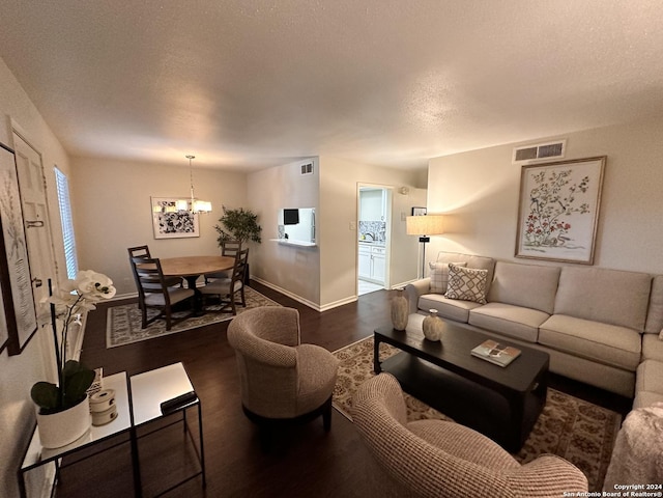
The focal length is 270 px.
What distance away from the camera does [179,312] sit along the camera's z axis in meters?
4.23

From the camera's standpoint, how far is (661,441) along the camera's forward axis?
42.6 inches

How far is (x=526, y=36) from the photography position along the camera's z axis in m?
1.35

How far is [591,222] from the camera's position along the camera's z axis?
2.87m

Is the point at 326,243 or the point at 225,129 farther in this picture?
the point at 326,243

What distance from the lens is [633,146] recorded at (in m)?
2.62

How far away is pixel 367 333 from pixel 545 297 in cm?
203

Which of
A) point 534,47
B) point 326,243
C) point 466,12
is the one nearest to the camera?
point 466,12

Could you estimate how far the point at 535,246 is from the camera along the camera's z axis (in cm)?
326

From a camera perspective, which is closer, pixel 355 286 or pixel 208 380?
pixel 208 380

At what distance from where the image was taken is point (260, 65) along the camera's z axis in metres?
1.64

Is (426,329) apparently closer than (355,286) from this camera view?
Yes

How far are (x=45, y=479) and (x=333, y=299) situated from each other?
3493 mm

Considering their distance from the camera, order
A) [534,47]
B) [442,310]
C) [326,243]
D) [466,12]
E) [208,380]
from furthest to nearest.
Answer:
[326,243] > [442,310] > [208,380] > [534,47] > [466,12]

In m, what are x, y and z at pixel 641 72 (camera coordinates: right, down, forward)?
(1.95, -1.11, 1.70)

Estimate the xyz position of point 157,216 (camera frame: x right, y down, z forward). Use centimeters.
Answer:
(-328, -62, 513)

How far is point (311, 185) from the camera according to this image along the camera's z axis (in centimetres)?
436

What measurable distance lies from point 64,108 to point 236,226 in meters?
3.59

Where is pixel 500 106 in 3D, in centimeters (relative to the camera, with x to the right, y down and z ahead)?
(139, -117, 223)

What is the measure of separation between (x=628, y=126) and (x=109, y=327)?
6349mm

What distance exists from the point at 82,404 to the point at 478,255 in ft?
13.5

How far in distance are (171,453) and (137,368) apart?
1320mm

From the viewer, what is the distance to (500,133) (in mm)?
2994
